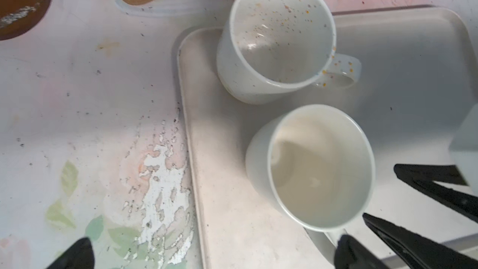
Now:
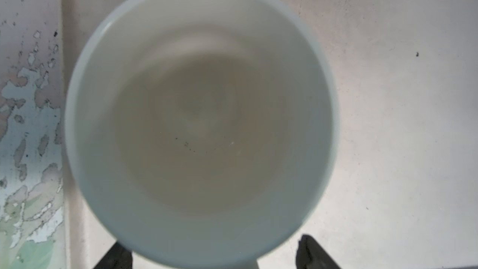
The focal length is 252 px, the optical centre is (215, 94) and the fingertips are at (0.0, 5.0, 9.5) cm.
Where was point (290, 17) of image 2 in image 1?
[354, 123]
